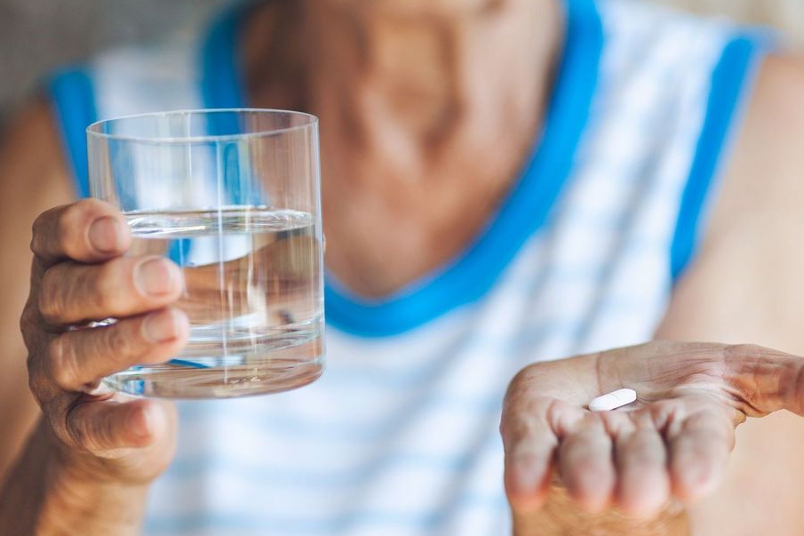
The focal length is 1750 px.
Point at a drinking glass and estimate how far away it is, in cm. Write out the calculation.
Pixel: (222, 243)
Opposite edges: (190, 112), (262, 391)
Apparent span = √((262 - 190)² + (391 - 112)²) = 288 px
Physical span ≈ 9.5 cm
Depth = focal length · physical span / apparent span = 1750 · 9.5 / 288 = 57.7 cm
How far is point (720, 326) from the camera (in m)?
0.790
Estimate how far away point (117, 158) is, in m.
0.577
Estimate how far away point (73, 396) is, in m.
0.604
